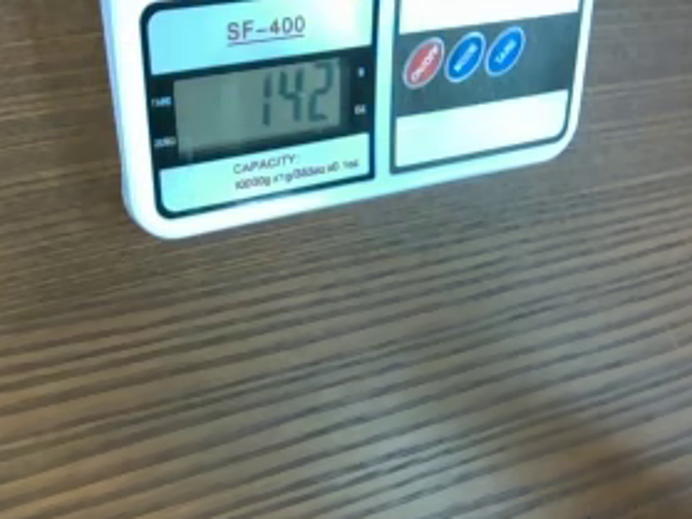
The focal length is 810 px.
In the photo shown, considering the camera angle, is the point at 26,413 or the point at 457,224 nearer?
the point at 26,413

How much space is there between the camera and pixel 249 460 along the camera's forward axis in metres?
0.261

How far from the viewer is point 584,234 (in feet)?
1.023

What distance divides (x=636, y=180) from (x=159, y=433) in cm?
19.7

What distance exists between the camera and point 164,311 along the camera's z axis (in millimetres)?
233

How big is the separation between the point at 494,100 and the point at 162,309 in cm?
11.8

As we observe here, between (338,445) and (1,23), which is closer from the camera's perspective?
(1,23)

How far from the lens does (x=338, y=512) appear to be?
285 millimetres

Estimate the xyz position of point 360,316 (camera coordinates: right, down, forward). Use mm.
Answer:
(4, 19, 270)

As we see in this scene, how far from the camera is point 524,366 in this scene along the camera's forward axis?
31.3cm

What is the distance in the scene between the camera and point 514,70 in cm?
25.6

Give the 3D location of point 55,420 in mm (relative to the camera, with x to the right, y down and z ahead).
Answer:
(-84, 47, 223)

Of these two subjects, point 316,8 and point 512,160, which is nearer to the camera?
point 316,8

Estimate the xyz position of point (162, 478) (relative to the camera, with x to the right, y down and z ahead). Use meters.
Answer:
(-0.058, 0.069, 0.246)

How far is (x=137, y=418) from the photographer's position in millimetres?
237

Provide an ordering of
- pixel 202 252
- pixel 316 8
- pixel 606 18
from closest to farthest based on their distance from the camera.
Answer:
pixel 316 8
pixel 202 252
pixel 606 18

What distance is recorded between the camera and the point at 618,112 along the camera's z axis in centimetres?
30.7

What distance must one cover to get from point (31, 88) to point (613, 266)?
224 mm

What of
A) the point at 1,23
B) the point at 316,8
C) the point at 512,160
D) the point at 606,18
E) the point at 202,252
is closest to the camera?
the point at 1,23

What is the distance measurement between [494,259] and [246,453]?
0.109m

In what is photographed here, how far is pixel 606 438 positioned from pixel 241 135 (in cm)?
21.2

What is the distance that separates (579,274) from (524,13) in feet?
0.350

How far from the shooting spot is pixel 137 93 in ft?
0.641
